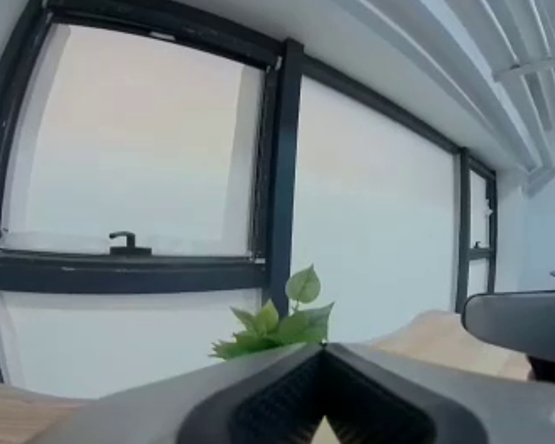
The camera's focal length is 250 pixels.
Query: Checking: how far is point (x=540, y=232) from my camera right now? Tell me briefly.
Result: 206.4 centimeters, roughly.
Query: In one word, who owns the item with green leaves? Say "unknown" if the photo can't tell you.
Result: Unknown
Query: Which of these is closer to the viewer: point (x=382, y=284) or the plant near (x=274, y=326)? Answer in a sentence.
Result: That's the plant near (x=274, y=326).
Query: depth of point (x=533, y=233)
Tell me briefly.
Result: 213.1 centimeters from the camera.
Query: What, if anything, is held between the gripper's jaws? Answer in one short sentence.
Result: The gripper doesn't appear to be holding anything.
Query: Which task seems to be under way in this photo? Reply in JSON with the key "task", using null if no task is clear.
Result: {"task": null}
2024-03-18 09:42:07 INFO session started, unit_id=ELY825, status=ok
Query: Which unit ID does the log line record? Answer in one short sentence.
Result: The log line records the unit ID ELY825.
